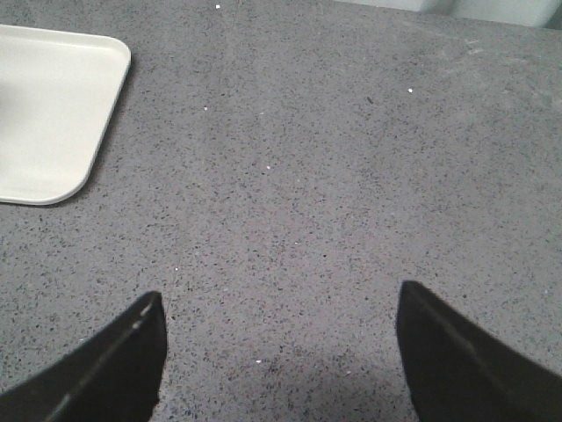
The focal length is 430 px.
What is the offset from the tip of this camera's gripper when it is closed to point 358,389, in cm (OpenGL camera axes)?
(5.4, -10.1, -19.1)

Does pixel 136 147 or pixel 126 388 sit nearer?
pixel 126 388

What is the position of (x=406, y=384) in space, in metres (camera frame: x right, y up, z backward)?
(0.092, -0.132, -0.313)

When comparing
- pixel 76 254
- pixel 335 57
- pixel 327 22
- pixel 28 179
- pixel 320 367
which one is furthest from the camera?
pixel 327 22

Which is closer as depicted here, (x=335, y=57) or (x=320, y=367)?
(x=320, y=367)

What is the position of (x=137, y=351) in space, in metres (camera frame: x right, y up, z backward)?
(-0.030, -0.032, -0.092)

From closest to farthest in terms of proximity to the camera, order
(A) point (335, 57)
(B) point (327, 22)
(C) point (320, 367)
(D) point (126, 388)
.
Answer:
(D) point (126, 388) < (C) point (320, 367) < (A) point (335, 57) < (B) point (327, 22)

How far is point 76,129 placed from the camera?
0.414 m

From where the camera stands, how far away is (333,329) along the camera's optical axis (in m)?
0.330

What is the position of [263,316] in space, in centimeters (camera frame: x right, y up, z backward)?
(-1.1, -8.8, -33.0)

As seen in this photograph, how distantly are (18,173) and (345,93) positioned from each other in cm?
33.4

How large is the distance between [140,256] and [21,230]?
0.097 meters

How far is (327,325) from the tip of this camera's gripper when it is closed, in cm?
22.6

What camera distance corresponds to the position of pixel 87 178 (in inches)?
14.74

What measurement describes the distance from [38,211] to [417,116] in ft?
1.258

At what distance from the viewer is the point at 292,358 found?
31.5cm

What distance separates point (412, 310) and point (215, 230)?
11.00 inches

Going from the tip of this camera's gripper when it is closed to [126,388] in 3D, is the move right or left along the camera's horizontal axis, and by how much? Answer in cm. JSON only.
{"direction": "left", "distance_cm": 3.3}

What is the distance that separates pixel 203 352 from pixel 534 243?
305mm

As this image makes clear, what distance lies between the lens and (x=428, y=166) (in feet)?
1.427

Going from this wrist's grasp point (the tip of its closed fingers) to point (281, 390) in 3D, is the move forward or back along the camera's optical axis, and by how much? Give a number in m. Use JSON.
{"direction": "forward", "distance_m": 0.186}

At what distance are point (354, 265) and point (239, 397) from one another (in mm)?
138

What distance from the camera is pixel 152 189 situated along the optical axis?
0.386 metres

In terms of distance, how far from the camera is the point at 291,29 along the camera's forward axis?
0.544 metres

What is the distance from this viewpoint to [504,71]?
1.764 ft

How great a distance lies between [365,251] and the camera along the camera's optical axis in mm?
372

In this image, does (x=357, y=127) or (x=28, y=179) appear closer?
(x=28, y=179)
